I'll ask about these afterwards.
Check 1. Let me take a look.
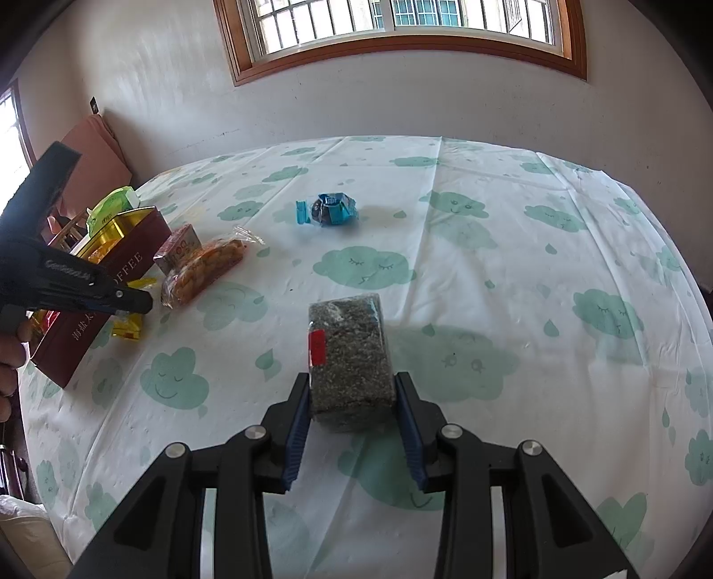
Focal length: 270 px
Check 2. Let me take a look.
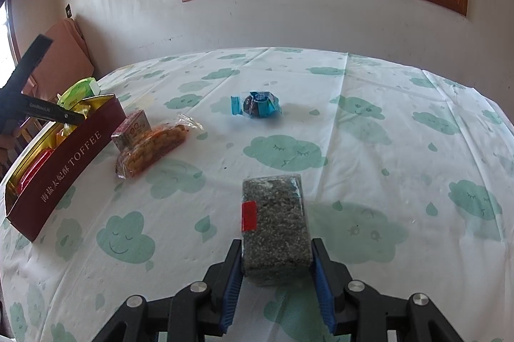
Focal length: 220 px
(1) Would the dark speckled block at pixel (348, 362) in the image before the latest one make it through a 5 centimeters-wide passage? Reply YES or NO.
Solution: YES
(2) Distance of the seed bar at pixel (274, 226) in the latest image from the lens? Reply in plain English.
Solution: The depth is 11.0 centimeters.
